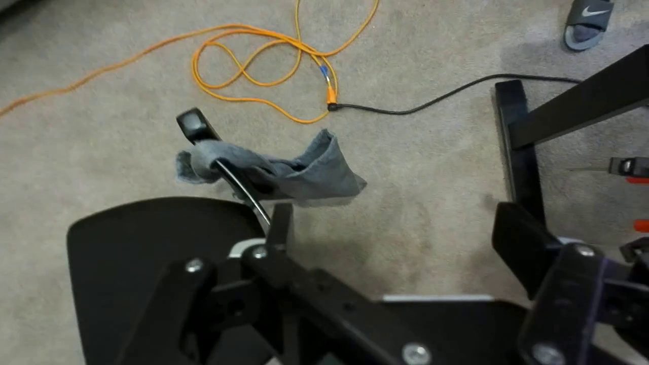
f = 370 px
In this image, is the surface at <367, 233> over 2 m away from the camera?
no
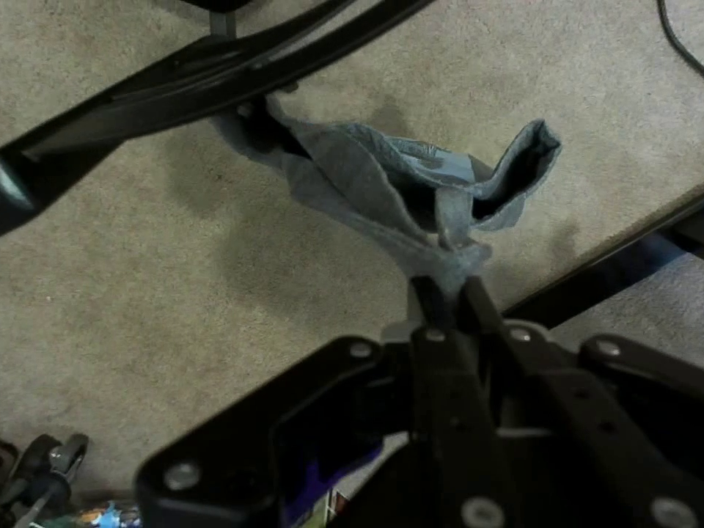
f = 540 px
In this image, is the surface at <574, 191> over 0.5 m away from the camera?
yes
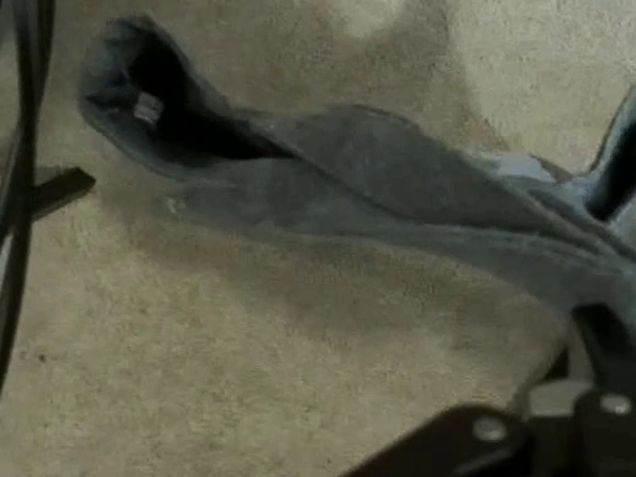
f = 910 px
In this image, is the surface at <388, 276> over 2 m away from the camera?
no
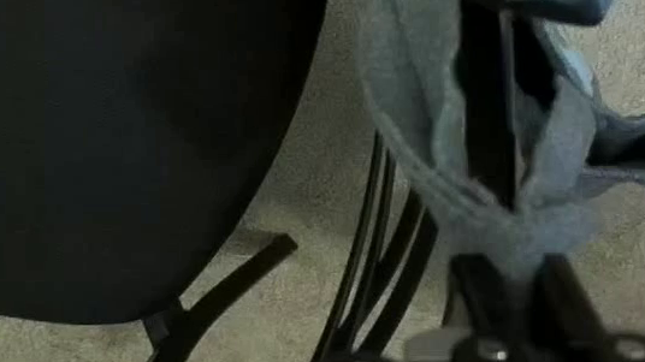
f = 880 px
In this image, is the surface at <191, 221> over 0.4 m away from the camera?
yes
